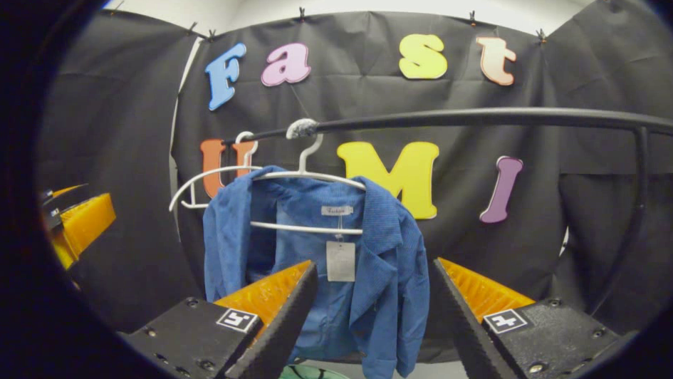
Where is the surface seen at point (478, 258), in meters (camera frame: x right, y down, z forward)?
(0.542, 0.322, 0.730)

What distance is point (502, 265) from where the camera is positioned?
0.713 metres

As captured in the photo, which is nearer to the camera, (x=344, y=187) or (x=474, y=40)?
(x=344, y=187)

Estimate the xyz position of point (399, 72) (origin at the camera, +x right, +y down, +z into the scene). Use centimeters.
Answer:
(22.9, -51.2, 74.5)

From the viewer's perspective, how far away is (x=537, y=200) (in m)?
0.664

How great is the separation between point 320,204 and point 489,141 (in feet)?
2.285

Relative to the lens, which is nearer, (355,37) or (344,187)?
(344,187)

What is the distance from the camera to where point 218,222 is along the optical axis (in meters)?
0.355

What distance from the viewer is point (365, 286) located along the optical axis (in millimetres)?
332

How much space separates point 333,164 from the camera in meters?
0.786

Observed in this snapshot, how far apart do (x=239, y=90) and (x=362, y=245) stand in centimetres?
89.1

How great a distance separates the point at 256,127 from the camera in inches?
33.01

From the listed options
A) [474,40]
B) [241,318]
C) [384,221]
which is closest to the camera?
[241,318]

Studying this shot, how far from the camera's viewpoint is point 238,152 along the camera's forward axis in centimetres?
85.2

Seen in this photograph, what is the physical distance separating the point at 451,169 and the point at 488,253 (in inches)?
16.55

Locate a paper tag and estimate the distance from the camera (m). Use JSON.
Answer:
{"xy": [341, 260], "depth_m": 0.372}

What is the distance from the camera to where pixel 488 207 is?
70.0cm

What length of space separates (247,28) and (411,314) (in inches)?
54.34
